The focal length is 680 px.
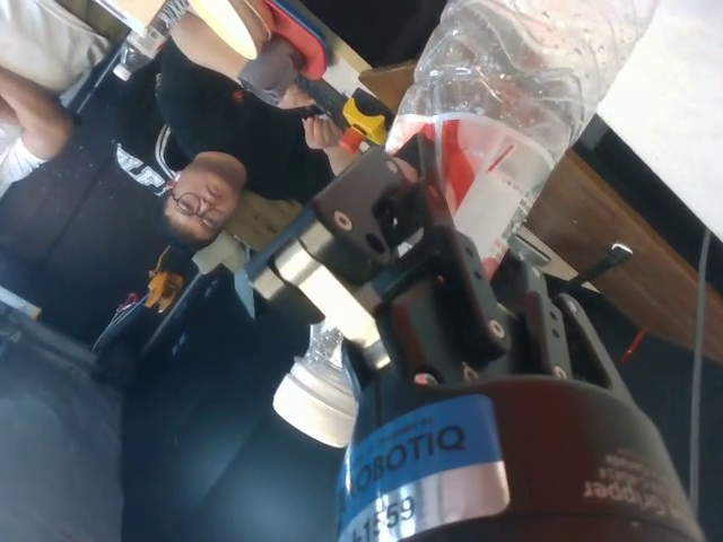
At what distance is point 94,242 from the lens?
4766 millimetres

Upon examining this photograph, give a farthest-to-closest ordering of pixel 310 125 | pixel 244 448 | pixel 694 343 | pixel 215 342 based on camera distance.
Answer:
1. pixel 215 342
2. pixel 244 448
3. pixel 310 125
4. pixel 694 343

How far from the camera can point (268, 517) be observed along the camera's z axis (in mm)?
2341

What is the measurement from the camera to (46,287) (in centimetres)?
473.4

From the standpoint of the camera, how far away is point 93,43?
191.5cm

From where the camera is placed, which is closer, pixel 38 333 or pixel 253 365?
pixel 253 365

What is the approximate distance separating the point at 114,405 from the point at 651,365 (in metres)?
3.788

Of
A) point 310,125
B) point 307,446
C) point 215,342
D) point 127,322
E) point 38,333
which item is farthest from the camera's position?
point 38,333

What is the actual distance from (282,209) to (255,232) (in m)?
0.178

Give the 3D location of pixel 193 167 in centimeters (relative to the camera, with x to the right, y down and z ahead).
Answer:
(-44.8, -30.7, 182.4)

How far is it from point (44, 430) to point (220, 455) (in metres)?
1.352

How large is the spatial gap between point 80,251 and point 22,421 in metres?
1.478

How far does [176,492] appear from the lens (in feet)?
9.846

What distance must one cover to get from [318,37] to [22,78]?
1.186 meters

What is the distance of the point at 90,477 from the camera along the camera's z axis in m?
3.505

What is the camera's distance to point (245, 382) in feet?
10.339

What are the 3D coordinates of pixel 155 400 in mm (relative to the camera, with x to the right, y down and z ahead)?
(-1208, 679, 4012)

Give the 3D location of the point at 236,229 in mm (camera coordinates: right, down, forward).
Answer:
(-622, -264, 3378)

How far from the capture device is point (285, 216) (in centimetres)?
346.2

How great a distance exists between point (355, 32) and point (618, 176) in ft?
1.802

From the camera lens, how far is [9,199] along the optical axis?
4514 millimetres

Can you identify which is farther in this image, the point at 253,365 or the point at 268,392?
the point at 253,365

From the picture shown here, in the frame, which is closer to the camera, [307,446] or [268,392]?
[307,446]
